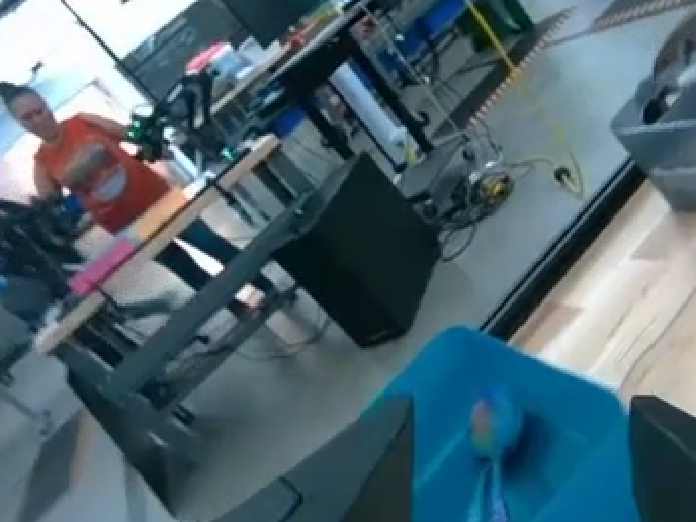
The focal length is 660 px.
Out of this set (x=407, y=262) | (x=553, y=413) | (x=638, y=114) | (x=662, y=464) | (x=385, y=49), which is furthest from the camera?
(x=385, y=49)

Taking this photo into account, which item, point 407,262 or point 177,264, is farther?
point 177,264

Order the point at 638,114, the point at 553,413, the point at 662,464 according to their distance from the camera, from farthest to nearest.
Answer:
the point at 638,114, the point at 553,413, the point at 662,464

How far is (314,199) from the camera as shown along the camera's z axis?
8.866 feet

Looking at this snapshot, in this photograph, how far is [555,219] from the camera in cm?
249.1

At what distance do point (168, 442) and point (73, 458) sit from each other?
1590mm

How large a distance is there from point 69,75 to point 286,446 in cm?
269.5

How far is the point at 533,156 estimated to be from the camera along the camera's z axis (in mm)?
3108

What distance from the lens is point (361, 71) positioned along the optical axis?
3.717 metres

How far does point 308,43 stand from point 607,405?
3.378m

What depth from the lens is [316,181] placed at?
295.6 centimetres

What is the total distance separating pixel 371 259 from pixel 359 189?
306 mm

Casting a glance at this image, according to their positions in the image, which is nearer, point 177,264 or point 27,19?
point 177,264

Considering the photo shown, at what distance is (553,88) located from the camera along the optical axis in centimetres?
363.5

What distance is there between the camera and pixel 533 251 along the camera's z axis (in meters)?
2.420

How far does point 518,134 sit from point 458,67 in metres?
1.639

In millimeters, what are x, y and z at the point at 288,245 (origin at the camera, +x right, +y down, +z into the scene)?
(-206, -52, 2480)

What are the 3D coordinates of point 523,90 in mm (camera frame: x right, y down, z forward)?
(1074, -1048, 3966)

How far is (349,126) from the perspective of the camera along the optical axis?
152.61 inches

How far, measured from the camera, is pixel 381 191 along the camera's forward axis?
2786mm

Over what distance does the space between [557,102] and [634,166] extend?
10.220 ft

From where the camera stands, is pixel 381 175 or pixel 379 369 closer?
pixel 379 369

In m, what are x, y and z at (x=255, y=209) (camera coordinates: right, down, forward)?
(-0.435, -0.250, 3.394)
